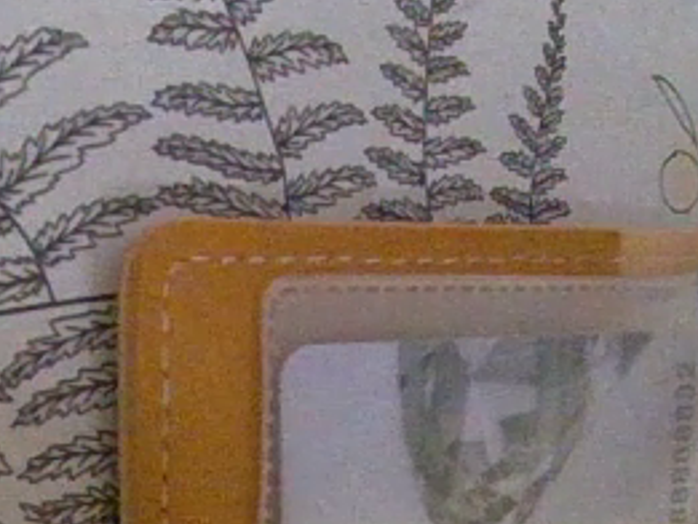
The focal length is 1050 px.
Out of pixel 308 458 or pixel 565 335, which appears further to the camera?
pixel 565 335

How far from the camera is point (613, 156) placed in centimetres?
13.1

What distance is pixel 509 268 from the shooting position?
11.2 centimetres

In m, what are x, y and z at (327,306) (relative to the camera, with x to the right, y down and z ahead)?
(-0.002, 0.004, 0.098)

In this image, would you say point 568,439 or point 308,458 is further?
point 568,439

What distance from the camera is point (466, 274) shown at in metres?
0.108

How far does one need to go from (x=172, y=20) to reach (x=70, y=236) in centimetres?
2.2

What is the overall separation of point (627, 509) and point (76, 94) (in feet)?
0.252

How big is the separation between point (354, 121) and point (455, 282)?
19 mm

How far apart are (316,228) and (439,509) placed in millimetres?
31

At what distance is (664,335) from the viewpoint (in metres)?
0.127

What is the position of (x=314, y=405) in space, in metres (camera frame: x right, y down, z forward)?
(-0.003, 0.013, 0.096)

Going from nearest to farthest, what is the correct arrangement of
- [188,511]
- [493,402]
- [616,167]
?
[188,511] → [493,402] → [616,167]

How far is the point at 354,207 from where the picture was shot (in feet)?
0.346

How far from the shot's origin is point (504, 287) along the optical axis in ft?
0.365

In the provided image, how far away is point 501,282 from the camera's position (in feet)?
0.365

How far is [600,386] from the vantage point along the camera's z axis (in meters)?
0.119

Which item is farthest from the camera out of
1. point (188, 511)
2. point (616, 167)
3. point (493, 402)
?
point (616, 167)

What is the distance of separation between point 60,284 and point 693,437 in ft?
0.267

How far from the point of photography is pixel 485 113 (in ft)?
0.384

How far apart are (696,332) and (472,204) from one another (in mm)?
36

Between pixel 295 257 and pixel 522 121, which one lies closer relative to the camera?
pixel 295 257

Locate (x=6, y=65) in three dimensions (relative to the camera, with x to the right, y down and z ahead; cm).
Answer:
(-2.7, -1.6, 8.3)
